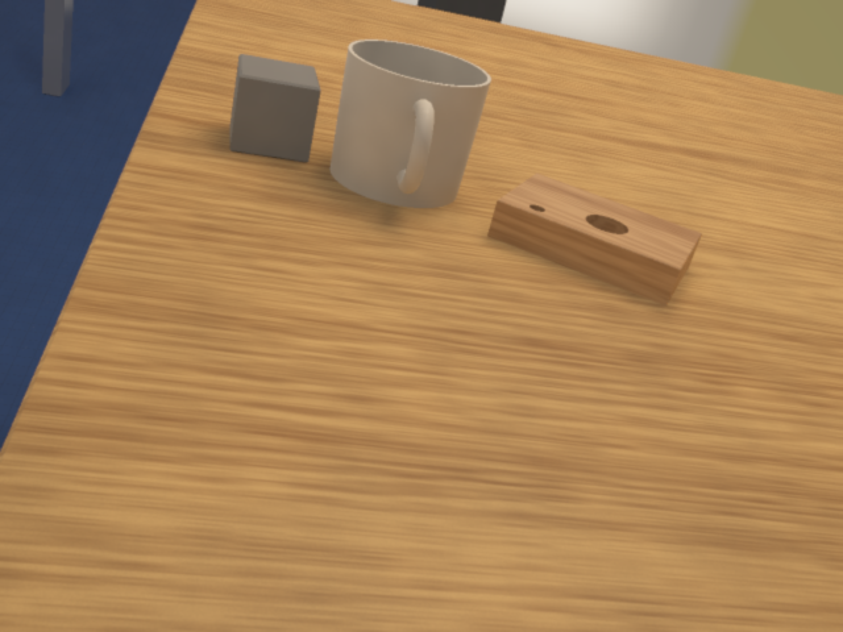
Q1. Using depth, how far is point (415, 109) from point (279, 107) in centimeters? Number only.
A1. 9.4

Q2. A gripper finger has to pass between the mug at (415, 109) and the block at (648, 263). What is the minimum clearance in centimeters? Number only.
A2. 3.5

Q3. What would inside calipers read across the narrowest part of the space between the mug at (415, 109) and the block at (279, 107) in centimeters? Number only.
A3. 1.2

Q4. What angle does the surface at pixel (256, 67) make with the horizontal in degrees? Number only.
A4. 0

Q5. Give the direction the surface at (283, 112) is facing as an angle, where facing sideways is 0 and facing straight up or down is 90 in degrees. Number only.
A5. 0

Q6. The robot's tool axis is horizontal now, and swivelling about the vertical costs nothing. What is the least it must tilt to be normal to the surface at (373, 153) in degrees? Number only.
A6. 2

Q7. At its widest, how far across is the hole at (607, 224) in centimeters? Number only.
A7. 2.6

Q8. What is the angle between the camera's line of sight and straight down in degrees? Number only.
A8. 62

